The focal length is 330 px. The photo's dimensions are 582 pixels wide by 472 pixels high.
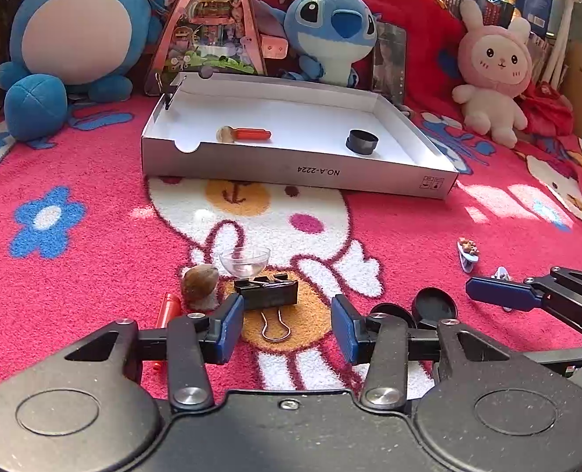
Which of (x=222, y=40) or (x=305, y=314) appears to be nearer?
(x=305, y=314)

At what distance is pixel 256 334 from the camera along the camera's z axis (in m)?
0.172

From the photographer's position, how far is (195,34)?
37.9 cm

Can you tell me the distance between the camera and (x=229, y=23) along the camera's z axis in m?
0.378

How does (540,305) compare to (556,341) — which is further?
(556,341)

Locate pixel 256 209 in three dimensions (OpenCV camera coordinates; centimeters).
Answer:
(-2.6, -2.0, 25.0)

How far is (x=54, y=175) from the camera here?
23.0 cm

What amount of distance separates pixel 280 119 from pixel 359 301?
0.877ft

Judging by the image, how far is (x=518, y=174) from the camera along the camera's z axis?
17.34 inches

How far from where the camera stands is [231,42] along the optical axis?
395 mm

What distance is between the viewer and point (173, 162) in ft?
0.811

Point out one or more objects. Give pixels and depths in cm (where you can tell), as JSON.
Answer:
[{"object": "black binder clip", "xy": [267, 291], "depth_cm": 17.6}, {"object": "shallow white box", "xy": [300, 169], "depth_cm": 27.0}, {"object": "black ring", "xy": [361, 141]}, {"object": "red tube", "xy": [168, 309]}, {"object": "brown shell", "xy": [200, 280], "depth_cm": 17.2}, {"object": "clear plastic dome", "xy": [244, 261]}]

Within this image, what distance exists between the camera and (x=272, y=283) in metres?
0.179

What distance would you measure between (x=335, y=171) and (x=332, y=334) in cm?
14.9

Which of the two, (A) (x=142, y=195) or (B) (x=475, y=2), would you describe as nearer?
(A) (x=142, y=195)

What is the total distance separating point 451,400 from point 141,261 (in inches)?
7.34

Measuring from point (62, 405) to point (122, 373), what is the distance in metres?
0.019

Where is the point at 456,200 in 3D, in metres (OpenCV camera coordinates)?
(0.182, -0.037, 0.328)
